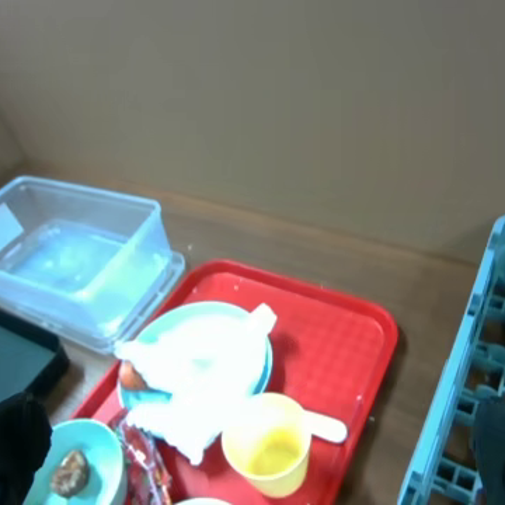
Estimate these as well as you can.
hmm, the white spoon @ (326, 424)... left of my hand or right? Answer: right
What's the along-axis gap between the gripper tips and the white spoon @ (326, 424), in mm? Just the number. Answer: 276
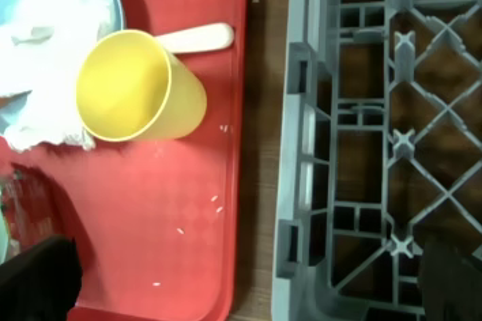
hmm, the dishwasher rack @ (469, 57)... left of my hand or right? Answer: right
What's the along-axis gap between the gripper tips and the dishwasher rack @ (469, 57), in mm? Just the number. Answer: 201
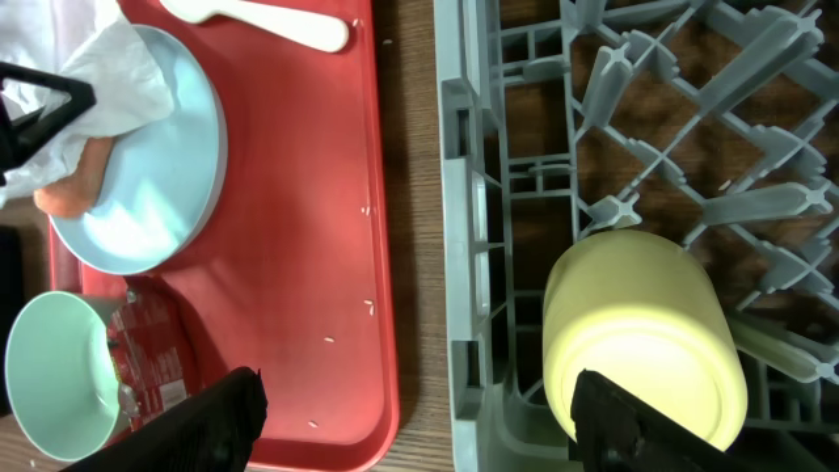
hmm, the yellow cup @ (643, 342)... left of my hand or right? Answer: right
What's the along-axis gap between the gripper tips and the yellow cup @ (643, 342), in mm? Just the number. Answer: 31
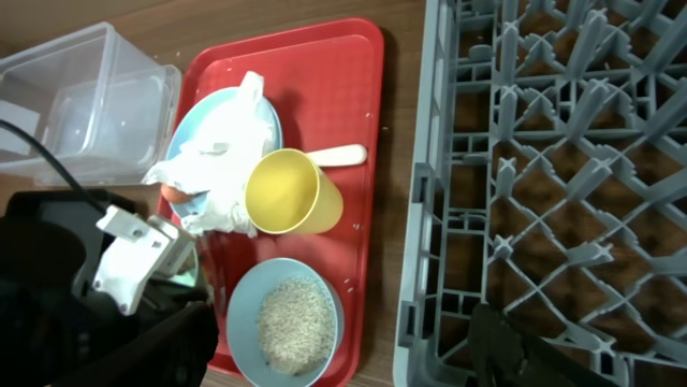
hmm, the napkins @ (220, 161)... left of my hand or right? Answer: left
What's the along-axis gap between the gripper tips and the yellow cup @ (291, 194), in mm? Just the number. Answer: 256
